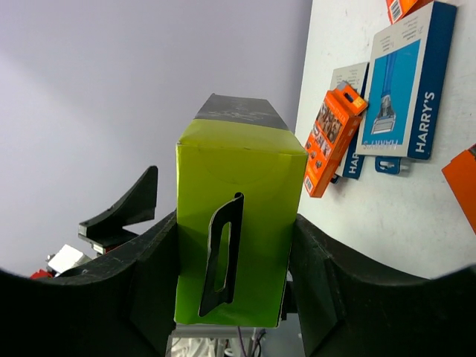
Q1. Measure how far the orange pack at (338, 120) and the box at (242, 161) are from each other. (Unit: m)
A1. The distance of the orange pack at (338, 120) from the box at (242, 161) is about 0.412 m.

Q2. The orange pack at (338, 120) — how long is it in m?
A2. Measured along its longest side, the orange pack at (338, 120) is about 0.200 m.

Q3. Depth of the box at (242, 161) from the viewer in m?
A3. The camera is separated from the box at (242, 161) by 0.113 m.

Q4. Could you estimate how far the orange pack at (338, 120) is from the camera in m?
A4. Seen from the camera, the orange pack at (338, 120) lies at a depth of 0.480 m.

